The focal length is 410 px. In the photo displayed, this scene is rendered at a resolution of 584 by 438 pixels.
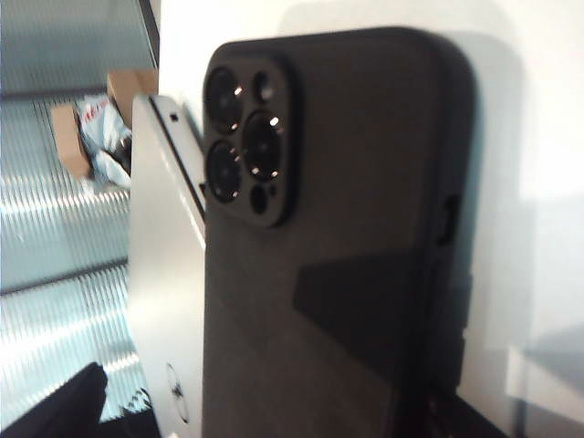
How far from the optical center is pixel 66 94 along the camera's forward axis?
2129 millimetres

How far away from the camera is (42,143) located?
2.099 m

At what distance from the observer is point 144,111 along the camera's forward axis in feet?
0.637

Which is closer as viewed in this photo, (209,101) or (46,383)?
(209,101)

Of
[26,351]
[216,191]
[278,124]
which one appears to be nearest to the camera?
[278,124]

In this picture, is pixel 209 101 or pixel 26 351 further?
pixel 26 351

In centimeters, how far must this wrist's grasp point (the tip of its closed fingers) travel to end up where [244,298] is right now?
3.0

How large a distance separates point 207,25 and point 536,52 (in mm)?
118

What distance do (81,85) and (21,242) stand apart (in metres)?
0.849

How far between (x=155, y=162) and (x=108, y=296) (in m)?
2.186

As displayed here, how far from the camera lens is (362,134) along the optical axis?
7.7 cm

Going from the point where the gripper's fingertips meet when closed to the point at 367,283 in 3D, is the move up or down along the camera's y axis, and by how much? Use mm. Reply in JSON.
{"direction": "up", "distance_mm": 24}

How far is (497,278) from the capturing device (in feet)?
0.237

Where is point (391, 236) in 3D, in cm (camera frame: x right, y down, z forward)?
(1.7, 0.4, 7.7)

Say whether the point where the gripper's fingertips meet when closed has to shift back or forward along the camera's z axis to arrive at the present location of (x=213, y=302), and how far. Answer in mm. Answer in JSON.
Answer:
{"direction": "forward", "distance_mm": 42}

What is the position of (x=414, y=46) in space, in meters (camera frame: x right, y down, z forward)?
(0.018, -0.027, 0.066)

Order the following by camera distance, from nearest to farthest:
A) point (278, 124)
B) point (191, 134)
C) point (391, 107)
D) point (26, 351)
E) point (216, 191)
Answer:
point (391, 107)
point (278, 124)
point (216, 191)
point (191, 134)
point (26, 351)

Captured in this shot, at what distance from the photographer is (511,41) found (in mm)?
61

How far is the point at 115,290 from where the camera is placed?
2.153 meters

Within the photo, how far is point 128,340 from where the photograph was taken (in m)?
2.148

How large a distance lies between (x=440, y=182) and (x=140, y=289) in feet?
0.926

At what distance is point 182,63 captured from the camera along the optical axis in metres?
0.179

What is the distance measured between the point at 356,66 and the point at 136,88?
1600 millimetres

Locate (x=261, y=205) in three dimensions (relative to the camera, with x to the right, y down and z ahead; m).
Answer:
(-0.009, -0.003, 0.105)

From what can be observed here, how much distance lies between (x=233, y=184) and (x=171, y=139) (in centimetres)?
9.3

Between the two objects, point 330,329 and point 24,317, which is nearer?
point 330,329

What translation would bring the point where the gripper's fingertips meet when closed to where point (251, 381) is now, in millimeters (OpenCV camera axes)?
(-5, 13, 31)
